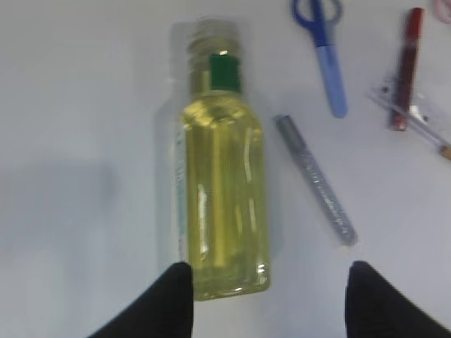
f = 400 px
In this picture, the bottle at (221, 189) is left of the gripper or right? left
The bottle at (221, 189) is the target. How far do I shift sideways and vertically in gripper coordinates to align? left: 3.2 centimetres, then down: 3.0 centimetres
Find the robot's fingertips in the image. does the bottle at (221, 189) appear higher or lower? higher
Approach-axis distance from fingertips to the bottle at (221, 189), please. approx. 15.4 centimetres
